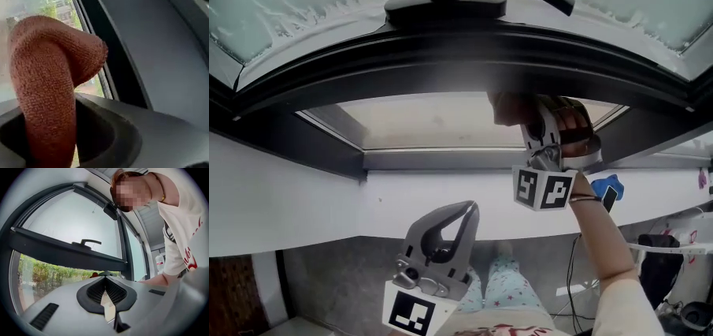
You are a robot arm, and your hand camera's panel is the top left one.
Input: Tell me how far into the scene the frame bar seen at (143, 30) sits, measured from the camera. Roughly is fine.
Output: ~0.10 m
Input: What's the range from the camera to the rust-brown woven cloth seen at (44, 95)? Roughly is fine.
Output: ~0.07 m
Input: Could you work out the distance between the rust-brown woven cloth seen at (44, 95) and the frame bar seen at (143, 30)? Roughly is fine.
Output: ~0.09 m
Input: Calculate the distance from the spot at (30, 83) to the spot at (23, 36). Roughly is fine.
Output: ~0.03 m
